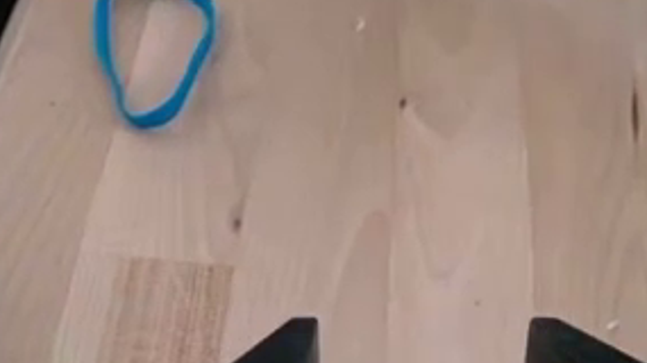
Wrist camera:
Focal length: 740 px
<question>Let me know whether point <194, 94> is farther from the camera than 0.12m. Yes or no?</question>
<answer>yes</answer>
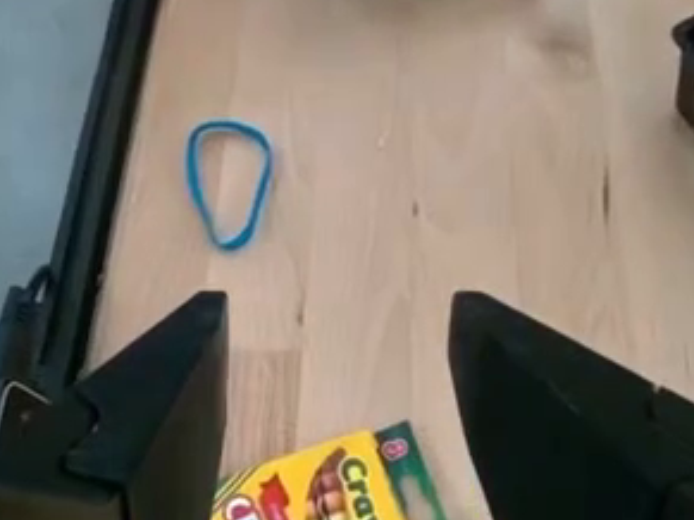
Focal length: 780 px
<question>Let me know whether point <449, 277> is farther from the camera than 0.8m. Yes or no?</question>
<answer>no</answer>
